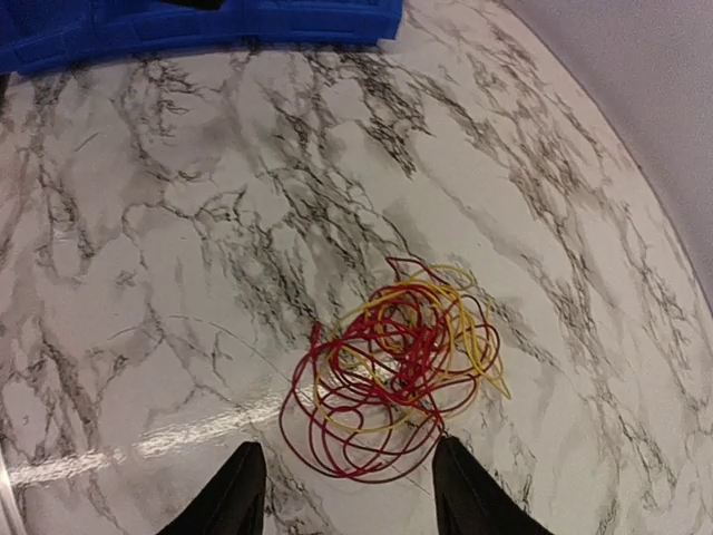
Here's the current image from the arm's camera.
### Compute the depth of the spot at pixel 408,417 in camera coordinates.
about 0.24 metres

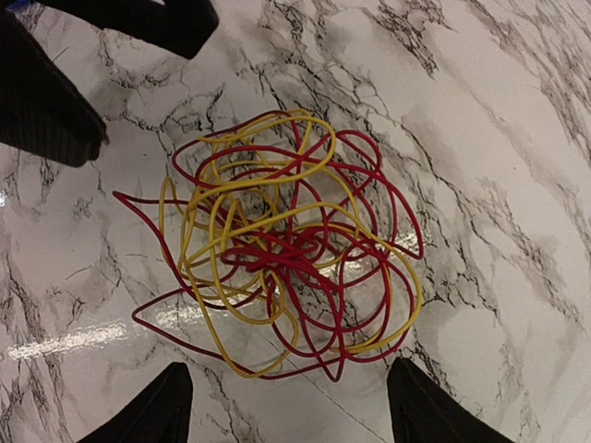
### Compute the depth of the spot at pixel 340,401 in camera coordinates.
about 0.14 metres

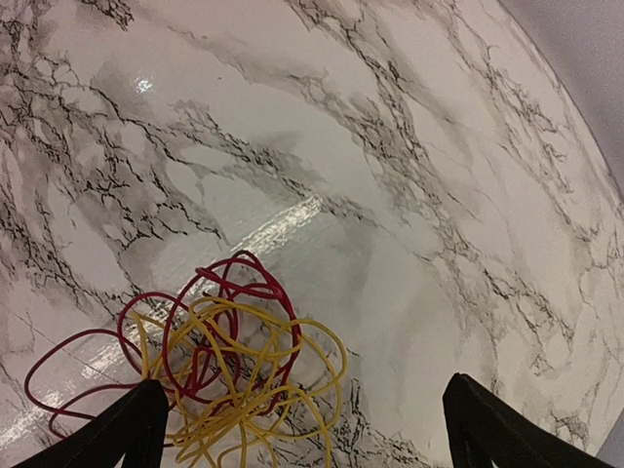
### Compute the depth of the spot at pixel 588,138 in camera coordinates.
about 0.24 metres

